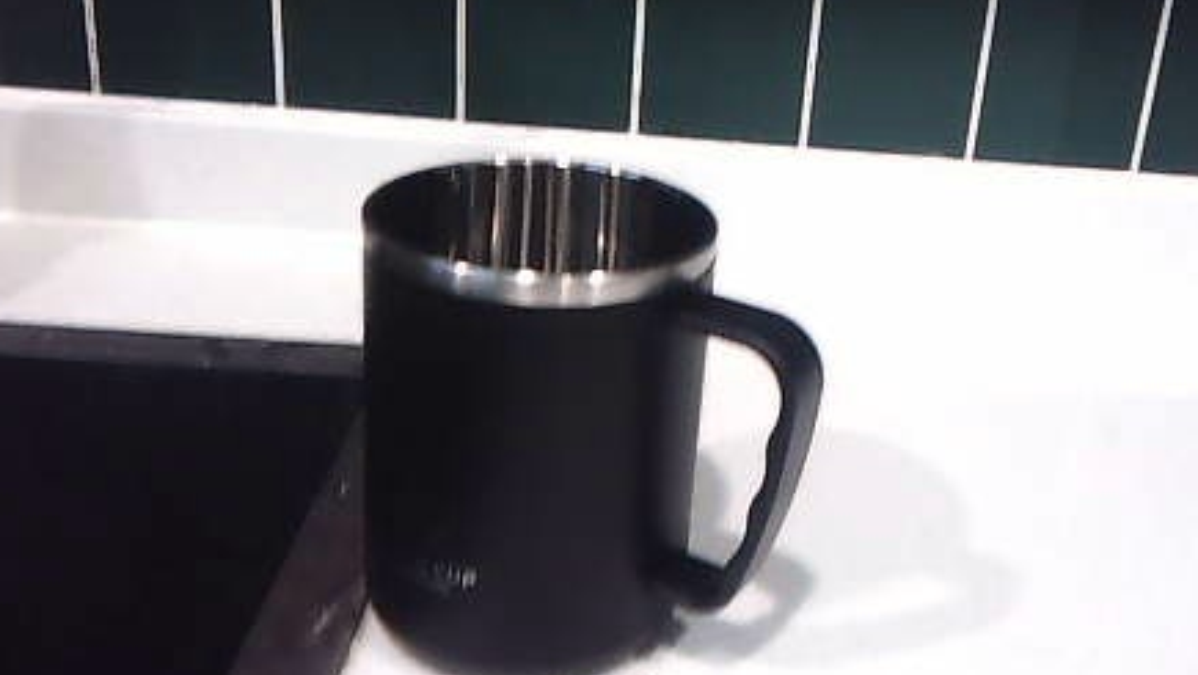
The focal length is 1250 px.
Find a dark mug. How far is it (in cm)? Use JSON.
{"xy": [543, 312], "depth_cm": 26.6}
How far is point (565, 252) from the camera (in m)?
0.341
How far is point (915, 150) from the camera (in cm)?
57.4
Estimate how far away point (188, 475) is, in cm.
44.4
